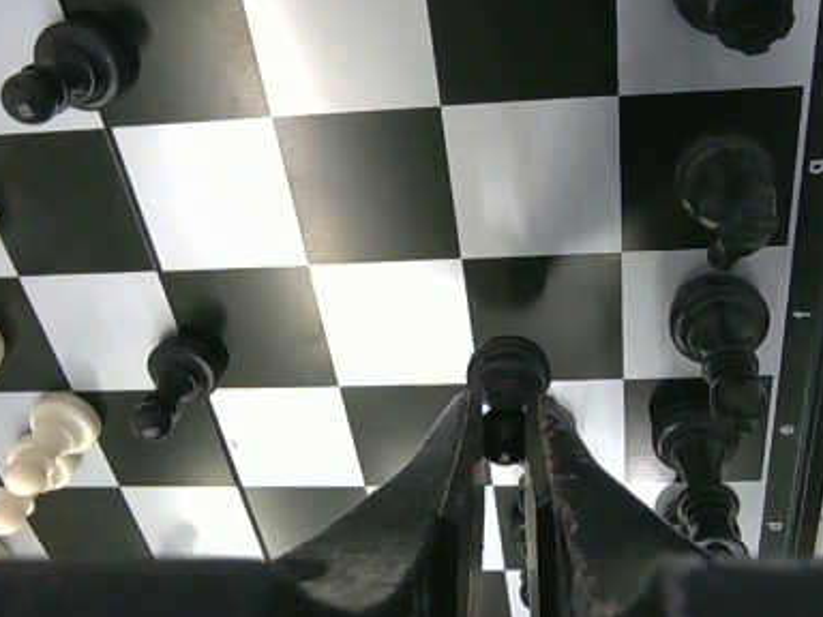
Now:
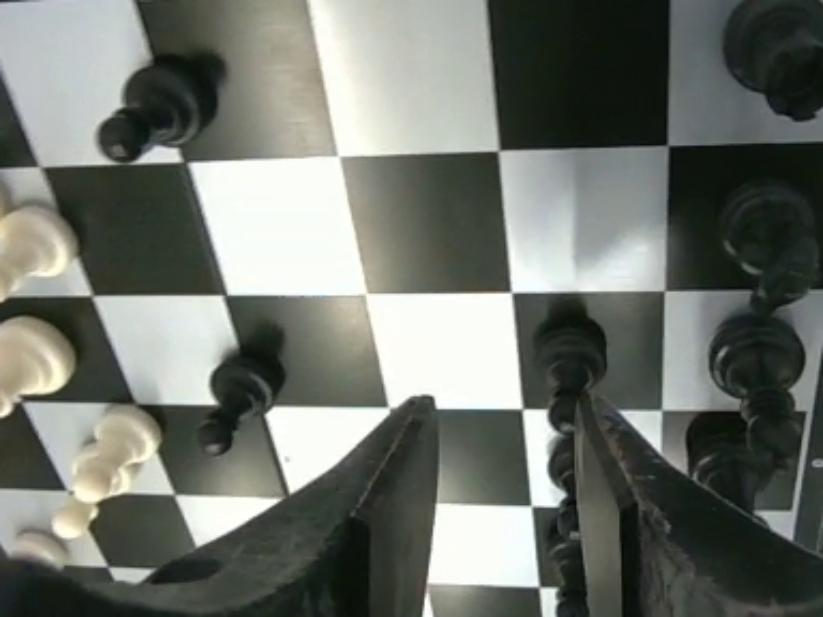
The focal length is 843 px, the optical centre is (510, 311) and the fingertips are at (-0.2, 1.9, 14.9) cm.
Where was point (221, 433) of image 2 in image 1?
[159, 416]
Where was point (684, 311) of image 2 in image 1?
[642, 273]
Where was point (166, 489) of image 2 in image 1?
[109, 480]
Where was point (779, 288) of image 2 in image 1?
[737, 238]
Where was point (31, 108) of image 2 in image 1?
out of view
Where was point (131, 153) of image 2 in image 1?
[41, 114]
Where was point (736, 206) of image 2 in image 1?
[691, 157]
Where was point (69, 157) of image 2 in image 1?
out of view
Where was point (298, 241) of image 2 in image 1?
[236, 209]
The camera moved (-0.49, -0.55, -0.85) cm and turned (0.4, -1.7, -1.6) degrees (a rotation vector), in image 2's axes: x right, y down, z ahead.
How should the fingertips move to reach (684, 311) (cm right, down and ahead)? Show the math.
In image 1: (642, 273)
Lens distortion: small
Without the rotation = (642, 273) rotated by (-0.4, 1.7, 1.6) degrees = (669, 283)
Parallax in y = 283 - 311 = -28 px
Pixels from centre = 283 - 311 = -28 px
Depth = (focal length * move down - pixels from centre * move ahead) / parallax = (843 * (-0.55) - (-28) * (-0.85)) / (-28) = (-463.65 - 23.8) / (-28) = -487.45 / (-28) = 17.4 cm
Right of the camera = (x - centre x) * depth / focal length = (684 - 510) * 17.4 / 843 = 3.6 cm
Down from the camera = (y - centre y) * depth / focal length = (311 - 311) * 17.4 / 843 = 0.0 cm
Offset = (right, down, depth) - fingertips = (3.6, 0.0, 17.4) - (-0.2, 1.9, 14.9) = (3.8, -1.9, 2.5) cm
Would the fingertips close on that exact spot? no
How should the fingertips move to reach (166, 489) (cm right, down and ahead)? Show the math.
In image 1: (109, 480)
Lens distortion: small
Without the rotation = (109, 480) rotated by (-0.4, 1.7, 1.6) degrees = (134, 473)
Parallax in x = 134 - 166 = -32 px
Pixels from centre = 134 - 510 = -376 px
Depth = (focal length * move right - pixels from centre * move ahead) / parallax = (843 * (-0.49) - (-376) * (-0.85)) / (-32) = (-413.07 - 319.6) / (-32) = -732.67 / (-32) = 22.9 cm
Right of the camera = (x - centre x) * depth / focal length = (166 - 510) * 22.9 / 843 = -9.3 cm
Down from the camera = (y - centre y) * depth / focal length = (489 - 311) * 22.9 / 843 = 4.8 cm
Offset = (right, down, depth) - fingertips = (-9.3, 4.8, 22.9) - (-0.2, 1.9, 14.9) = (-9.1, 2.9, 8.0) cm
Would the fingertips close on that exact spot? no
